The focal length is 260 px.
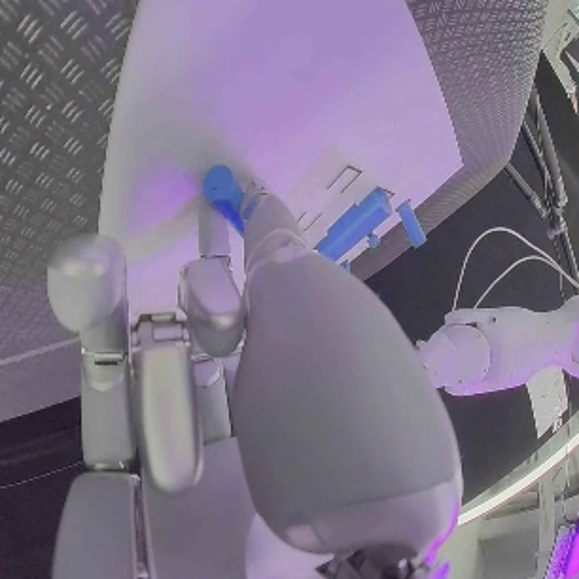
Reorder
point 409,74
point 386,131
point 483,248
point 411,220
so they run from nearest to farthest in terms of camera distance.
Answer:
point 409,74 → point 386,131 → point 411,220 → point 483,248

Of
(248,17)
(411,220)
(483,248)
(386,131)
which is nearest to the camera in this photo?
(248,17)

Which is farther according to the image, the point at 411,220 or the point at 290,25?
the point at 411,220

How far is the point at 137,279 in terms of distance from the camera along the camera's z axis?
0.472 feet

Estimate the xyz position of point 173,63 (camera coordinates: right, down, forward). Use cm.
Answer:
(-3.4, -5.4, 6.0)

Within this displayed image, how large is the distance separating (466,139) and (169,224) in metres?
0.30

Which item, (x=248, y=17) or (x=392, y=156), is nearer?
(x=248, y=17)

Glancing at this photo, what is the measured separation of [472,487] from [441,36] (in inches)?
52.77

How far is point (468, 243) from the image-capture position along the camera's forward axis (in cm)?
65.4

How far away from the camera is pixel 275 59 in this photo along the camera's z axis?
76 mm

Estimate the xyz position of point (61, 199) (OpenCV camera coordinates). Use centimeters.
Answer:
(-9.1, -2.9, 7.5)

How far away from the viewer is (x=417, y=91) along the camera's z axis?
0.12 metres

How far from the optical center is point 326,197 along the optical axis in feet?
0.51

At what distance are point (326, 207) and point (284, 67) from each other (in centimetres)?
9.0

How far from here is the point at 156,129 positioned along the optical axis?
75 mm

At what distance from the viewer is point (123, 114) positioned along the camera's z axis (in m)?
0.06

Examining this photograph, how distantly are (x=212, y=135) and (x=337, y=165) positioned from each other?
73 millimetres

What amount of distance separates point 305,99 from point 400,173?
0.14m

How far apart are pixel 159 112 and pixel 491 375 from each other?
46.4 centimetres

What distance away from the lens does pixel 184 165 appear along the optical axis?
3.75 inches

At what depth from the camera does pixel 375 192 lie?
162mm

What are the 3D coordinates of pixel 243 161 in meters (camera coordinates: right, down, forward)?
(-0.021, -0.048, 0.112)

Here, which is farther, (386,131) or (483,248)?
(483,248)
